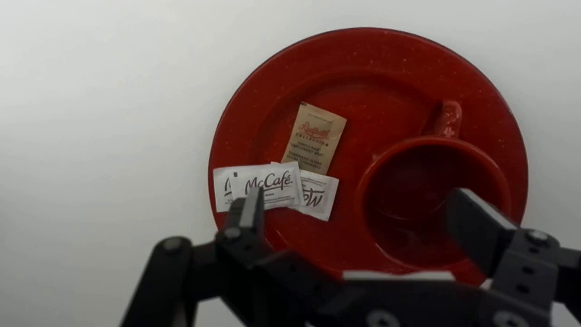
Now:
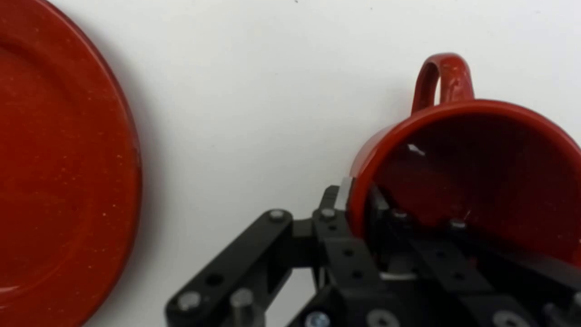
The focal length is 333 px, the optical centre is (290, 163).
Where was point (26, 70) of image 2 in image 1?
[385, 93]
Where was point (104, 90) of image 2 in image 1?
[479, 88]
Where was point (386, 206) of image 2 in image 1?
on the gripper
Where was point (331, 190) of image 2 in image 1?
on the gripper
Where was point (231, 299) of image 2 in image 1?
on the gripper
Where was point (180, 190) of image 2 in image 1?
[540, 152]
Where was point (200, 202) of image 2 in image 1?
[562, 157]
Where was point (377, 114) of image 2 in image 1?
out of view
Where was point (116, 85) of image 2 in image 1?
[489, 81]
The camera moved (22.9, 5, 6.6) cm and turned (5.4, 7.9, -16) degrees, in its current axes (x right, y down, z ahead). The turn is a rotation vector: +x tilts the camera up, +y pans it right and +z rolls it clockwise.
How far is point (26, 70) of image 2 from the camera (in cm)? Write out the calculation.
Same point in image 1: (385, 93)
Lens distortion: small
With the camera's turn undone = (385, 93) rotated by (-5.4, -7.9, 16) degrees = (347, 148)
Shift in x = 347 - 26 = 321 px
Pixels from centre = 347 - 290 = 57 px
Depth = (focal length * move right - pixels from centre * move ahead) / shift = (333 * 22.9 - 57 * 6.6) / 321 = (7625.7 - 376.2) / 321 = 7249.5 / 321 = 22.6 cm
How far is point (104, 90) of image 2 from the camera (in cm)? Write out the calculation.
Same point in image 1: (479, 88)
Lens distortion: small
With the camera's turn undone = (479, 88) rotated by (-5.4, -7.9, 16) degrees = (429, 168)
Shift in x = 429 - 104 = 325 px
Pixels from centre = 429 - 290 = 139 px
Depth = (focal length * move right - pixels from centre * move ahead) / shift = (333 * 22.9 - 139 * 6.6) / 325 = (7625.7 - 917.4) / 325 = 6708.3 / 325 = 20.6 cm
